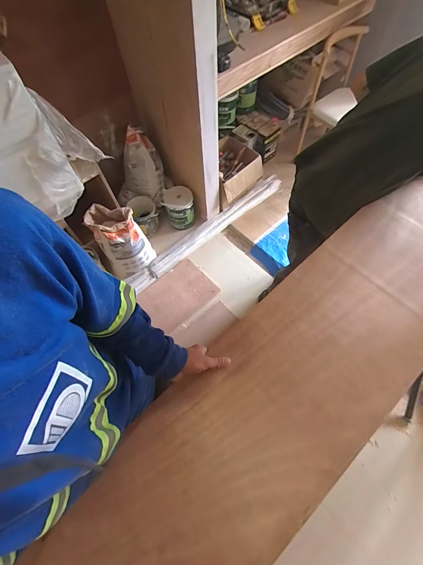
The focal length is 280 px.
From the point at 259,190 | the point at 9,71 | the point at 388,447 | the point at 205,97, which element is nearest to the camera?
the point at 9,71

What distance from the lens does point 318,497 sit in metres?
0.479

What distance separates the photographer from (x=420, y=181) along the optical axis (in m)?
0.781

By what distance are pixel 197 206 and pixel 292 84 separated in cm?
92.4

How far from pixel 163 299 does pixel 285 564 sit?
125.0cm

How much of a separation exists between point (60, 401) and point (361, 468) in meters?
1.473

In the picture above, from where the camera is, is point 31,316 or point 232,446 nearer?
point 31,316

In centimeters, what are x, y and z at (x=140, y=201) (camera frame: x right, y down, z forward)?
(-40.9, -46.6, 163.3)

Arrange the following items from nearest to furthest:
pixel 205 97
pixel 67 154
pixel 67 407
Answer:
pixel 67 407
pixel 67 154
pixel 205 97

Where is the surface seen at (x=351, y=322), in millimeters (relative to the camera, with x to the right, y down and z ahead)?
(310, 88, 627)

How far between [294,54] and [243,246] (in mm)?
997

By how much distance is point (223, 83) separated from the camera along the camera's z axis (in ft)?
3.778

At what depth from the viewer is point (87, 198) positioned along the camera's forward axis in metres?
1.355

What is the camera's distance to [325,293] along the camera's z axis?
0.663 meters

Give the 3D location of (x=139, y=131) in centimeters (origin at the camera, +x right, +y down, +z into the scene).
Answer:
(-35.0, -73.1, 136.9)

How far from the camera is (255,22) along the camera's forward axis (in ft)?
4.118

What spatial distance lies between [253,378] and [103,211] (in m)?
1.152

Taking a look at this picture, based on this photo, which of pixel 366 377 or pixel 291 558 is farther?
pixel 291 558

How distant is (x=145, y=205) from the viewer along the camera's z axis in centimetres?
162.3

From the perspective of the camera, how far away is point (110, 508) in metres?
0.513

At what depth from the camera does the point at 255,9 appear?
4.029 ft

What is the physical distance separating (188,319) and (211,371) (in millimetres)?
945

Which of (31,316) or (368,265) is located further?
(368,265)
